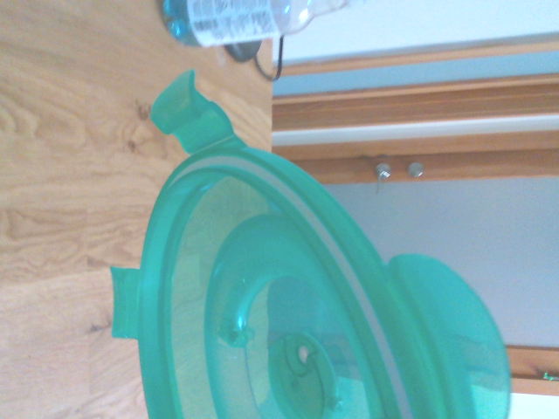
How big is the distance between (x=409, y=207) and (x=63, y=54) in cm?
219.6

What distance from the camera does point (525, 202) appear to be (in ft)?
7.446

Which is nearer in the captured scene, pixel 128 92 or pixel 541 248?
pixel 128 92

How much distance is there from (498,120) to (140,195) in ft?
6.004

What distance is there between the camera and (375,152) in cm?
246.5

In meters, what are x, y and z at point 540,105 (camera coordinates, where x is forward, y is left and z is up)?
(1.937, -0.939, 0.361)

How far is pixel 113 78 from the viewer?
1.588ft

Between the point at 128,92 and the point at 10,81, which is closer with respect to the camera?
the point at 10,81

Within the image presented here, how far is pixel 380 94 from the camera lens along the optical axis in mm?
2137

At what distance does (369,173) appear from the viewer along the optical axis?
2.503 meters

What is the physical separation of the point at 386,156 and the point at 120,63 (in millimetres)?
2068

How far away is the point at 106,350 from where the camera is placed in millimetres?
473

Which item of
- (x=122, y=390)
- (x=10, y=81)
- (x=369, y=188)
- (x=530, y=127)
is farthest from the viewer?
(x=369, y=188)

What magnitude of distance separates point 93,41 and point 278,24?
0.572ft

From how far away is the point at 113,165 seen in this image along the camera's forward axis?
1.586ft

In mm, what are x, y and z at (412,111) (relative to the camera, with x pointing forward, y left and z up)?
(2128, -528, 375)

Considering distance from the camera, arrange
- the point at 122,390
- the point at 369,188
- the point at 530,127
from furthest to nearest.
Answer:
the point at 369,188
the point at 530,127
the point at 122,390

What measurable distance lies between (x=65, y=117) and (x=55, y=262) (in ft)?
0.380

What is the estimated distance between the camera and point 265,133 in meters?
0.852

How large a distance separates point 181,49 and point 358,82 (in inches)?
63.17

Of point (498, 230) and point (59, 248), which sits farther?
point (498, 230)

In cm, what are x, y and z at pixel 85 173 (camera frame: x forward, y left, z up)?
(44.7, 16.4, 2.6)

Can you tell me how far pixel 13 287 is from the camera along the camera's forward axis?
0.377 metres
